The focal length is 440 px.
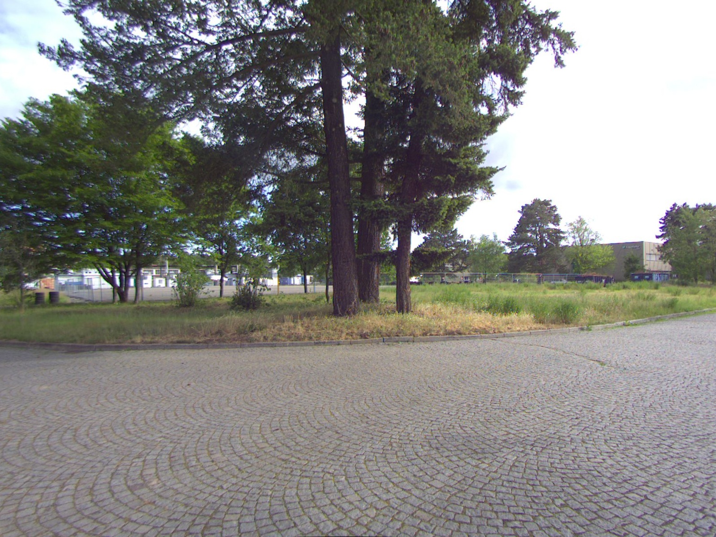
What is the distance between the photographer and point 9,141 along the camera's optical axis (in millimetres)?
21755

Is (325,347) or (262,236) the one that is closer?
(325,347)

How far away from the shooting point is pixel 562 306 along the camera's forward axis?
48.2 ft

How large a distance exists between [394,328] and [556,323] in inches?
215

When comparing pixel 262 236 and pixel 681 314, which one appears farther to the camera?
pixel 681 314

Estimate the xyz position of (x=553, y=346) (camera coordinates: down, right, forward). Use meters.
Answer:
(1.57, 4.09, 9.33)

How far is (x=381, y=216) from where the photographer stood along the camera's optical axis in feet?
40.0

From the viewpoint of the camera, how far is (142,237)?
2476cm

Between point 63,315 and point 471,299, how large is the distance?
15.0 metres

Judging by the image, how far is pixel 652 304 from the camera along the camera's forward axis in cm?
1950

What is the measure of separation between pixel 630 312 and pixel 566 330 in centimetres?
636

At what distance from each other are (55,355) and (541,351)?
10064 millimetres

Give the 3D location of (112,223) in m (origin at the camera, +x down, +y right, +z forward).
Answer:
(-2.05, -11.58, 20.55)

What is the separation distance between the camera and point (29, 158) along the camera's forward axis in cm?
2230

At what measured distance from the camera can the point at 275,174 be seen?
16125 millimetres

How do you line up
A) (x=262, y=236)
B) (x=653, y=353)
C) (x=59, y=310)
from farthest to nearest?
(x=59, y=310) > (x=262, y=236) > (x=653, y=353)

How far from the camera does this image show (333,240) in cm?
1282

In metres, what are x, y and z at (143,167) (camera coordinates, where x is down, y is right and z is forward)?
(-5.61, -12.39, 25.21)

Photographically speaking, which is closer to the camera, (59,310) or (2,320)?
(2,320)

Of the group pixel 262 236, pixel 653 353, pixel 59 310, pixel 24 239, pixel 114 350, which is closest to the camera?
pixel 653 353

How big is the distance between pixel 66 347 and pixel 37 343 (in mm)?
1215

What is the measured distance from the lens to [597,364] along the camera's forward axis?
7.49m

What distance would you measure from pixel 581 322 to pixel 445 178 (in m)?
6.51
